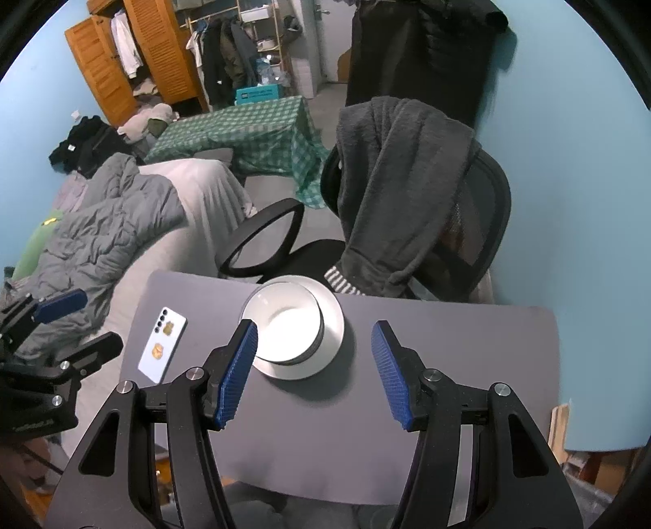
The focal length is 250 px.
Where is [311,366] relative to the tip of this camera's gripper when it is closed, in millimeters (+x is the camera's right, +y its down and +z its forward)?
(-7, 103, 194)

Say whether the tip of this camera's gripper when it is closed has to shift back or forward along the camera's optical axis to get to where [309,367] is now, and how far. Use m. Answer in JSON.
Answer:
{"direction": "forward", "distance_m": 0.194}

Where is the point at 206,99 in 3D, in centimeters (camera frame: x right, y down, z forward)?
(-89.9, -134.1, 162.5)

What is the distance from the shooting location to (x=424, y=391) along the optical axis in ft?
0.244

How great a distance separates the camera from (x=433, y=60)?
0.510 m

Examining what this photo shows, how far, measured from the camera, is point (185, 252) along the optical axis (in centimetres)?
87.9

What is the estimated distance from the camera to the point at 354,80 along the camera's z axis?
2.285 ft

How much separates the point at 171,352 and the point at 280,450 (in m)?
0.262

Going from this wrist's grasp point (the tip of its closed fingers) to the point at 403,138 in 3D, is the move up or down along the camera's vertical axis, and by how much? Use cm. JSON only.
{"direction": "up", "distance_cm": 24.9}

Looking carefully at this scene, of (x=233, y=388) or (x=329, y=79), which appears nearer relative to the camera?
(x=233, y=388)

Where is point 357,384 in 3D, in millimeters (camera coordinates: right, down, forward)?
(63, 186, 351)

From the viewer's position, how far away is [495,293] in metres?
0.635

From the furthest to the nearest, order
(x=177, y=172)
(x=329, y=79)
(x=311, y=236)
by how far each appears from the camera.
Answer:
(x=329, y=79) > (x=311, y=236) > (x=177, y=172)

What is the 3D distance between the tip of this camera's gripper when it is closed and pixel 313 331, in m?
0.164

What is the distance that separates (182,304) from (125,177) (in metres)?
1.040

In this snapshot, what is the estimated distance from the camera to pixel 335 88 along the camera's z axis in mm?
2070

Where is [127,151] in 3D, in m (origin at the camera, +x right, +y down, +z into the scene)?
(-1.356, -0.802, 1.316)

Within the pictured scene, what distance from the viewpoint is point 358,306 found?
1.351 ft

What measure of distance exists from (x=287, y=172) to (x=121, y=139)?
1272 millimetres

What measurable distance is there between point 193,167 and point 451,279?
110.8 centimetres

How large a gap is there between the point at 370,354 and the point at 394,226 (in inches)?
10.63

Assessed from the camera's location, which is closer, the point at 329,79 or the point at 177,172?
the point at 177,172

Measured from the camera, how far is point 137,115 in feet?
4.438

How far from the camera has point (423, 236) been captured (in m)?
0.468

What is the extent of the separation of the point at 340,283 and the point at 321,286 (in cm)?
26.9

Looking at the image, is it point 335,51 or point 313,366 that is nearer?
point 313,366

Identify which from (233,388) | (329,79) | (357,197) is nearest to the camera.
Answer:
(233,388)
